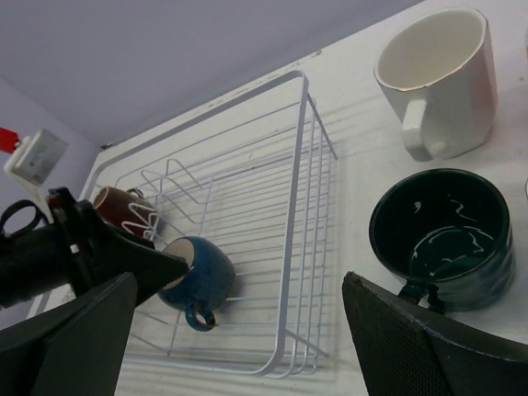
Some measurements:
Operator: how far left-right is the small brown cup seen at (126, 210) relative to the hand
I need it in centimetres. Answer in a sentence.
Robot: I need to move sideways to line up with the small brown cup seen at (126, 210), and the move is 17.3 centimetres left.
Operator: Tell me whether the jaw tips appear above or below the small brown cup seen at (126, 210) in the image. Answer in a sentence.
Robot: The jaw tips appear below the small brown cup seen at (126, 210) in the image.
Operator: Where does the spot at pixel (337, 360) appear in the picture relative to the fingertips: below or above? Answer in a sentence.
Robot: The spot at pixel (337, 360) appears below the fingertips in the picture.
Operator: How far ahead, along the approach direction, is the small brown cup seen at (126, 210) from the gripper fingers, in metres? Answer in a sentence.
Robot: The forward distance from the fingertips along the tool axis to the small brown cup seen at (126, 210) is 0.287 metres.
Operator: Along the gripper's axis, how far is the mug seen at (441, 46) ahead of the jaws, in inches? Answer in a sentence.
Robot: Counting only the direction the gripper points, the mug seen at (441, 46) is ahead of the jaw tips by 9.3 inches.
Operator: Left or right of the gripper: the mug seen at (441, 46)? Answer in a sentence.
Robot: Relative to my fingers, the mug seen at (441, 46) is on my right.
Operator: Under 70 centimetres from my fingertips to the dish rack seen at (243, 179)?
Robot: Yep.
